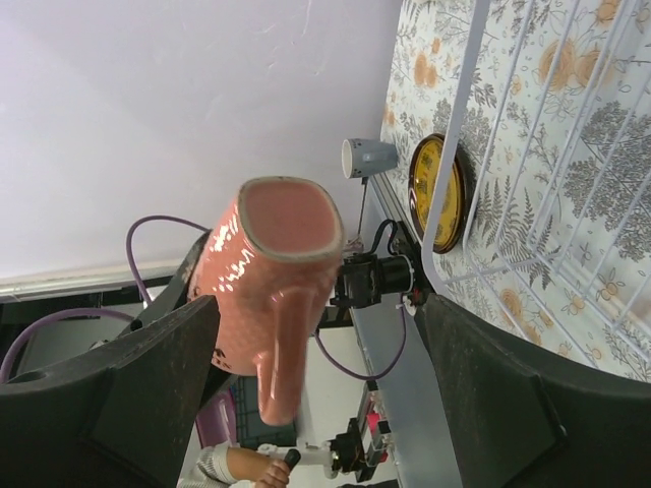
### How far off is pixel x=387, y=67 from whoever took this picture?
731 mm

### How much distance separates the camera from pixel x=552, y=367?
79 mm

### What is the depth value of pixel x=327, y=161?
861 mm

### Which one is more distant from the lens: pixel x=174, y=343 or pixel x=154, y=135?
pixel x=154, y=135

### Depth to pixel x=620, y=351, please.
298 mm

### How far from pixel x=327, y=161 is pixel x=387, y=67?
224 mm

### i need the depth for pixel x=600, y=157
297 mm

